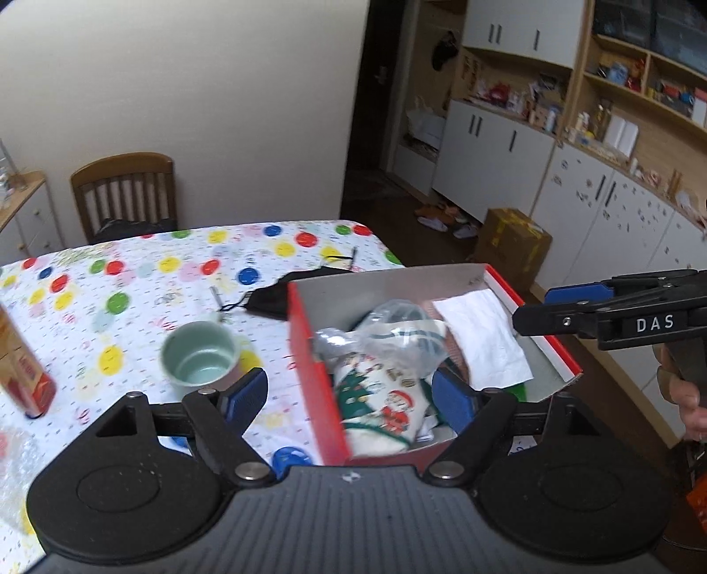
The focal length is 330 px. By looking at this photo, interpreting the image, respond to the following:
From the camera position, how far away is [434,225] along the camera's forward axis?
233.5 cm

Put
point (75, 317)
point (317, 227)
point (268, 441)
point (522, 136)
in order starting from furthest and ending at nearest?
point (522, 136)
point (317, 227)
point (75, 317)
point (268, 441)

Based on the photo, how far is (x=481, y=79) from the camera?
6.681 ft

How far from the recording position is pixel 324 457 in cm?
28.2

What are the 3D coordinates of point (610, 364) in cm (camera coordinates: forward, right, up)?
(138.9, 144.0, -39.6)

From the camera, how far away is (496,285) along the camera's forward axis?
1.343 feet

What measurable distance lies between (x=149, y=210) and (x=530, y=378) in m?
1.256

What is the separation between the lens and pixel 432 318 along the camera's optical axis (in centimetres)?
35.7

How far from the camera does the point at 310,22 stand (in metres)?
0.886

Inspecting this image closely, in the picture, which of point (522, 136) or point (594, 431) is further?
point (522, 136)

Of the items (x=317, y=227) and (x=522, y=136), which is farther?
(x=522, y=136)

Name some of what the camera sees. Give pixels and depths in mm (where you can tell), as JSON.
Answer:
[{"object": "black face mask", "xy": [283, 296]}, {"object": "white folded cloth", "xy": [486, 340], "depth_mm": 321}, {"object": "red-edged cardboard box", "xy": [305, 344], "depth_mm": 300}, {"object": "clear plastic bag", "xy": [389, 335]}, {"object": "green mug", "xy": [201, 357], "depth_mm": 341}]

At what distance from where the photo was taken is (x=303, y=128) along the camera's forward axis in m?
1.165

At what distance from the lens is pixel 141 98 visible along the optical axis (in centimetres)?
81.6

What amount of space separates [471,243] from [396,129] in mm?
1343

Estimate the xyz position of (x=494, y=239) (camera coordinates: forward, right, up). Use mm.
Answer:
(1752, 821, 307)

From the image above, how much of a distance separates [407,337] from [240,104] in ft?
3.581

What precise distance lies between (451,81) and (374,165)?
1.135 meters
